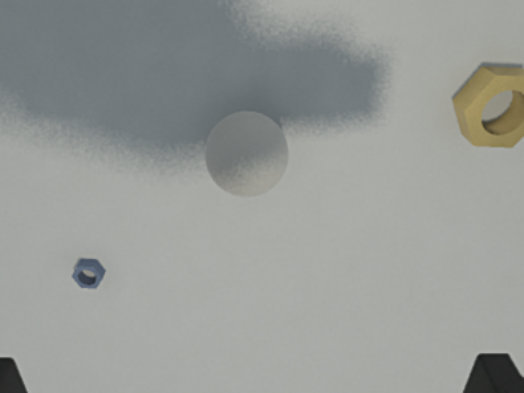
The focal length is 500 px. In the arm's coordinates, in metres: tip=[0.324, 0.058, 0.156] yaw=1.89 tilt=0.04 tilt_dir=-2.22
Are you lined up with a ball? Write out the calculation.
Ball: pixel (246, 154)
Going straight down, the gripper lands at: (248, 159)
Gap right in the image ≈ -0.001 m
Gap up in the image ≈ 0.003 m
Image right, in the arm's axes = (cos(yaw), sin(yaw)) = (cos(1.89), sin(1.89)) = (-0.314, 0.949)
Image up, in the arm's axes = (-sin(yaw), cos(yaw)) = (-0.949, -0.314)
Move = gap right × image right + gap up × image up = -0.001 × (-0.314, 0.949) + 0.003 × (-0.949, -0.314) = (-0.003, -0.002) m
Target = tip + move = (0.324, 0.058) + (-0.003, -0.002) = (0.321, 0.056) m
Distance to move = √((-0.003)² + (-0.002)²) = 0.004 m
Lined up (within 0.02 m)? 0.004 < 0.02, so yes
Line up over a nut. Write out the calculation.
Nut: pixel (512, 118)
Going straight down, the gripper lands at: (248, 159)
Gap right in the image ≈ 0.125 m
Gap up in the image ≈ 0.007 m
Image right, in the arm's axes = (cos(yaw), sin(yaw)) = (cos(1.89), sin(1.89)) = (-0.314, 0.949)
Image up, in the arm's axes = (-sin(yaw), cos(yaw)) = (-0.949, -0.314)
Move = gap right × image right + gap up × image up = 0.125 × (-0.314, 0.949) + 0.007 × (-0.949, -0.314) = (-0.046, 0.116) m
Target = tip + move = (0.324, 0.058) + (-0.046, 0.116) = (0.278, 0.174) m
Distance to move = √((-0.046)² + 0.116²) = 0.125 m
Already lined up (within 0.02 m)? 0.125 ≥ 0.02, so no
